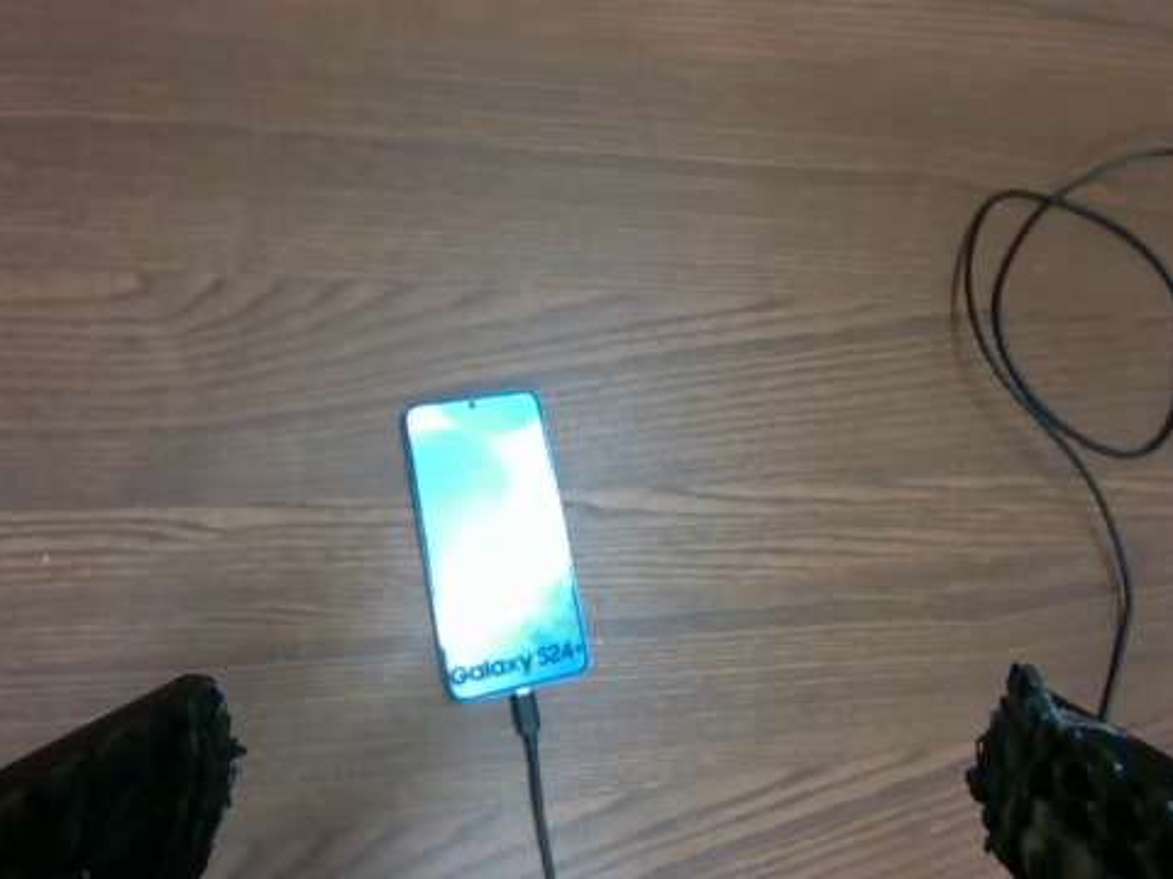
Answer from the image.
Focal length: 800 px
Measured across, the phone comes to 76 millimetres.
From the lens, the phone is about 430 millimetres away.
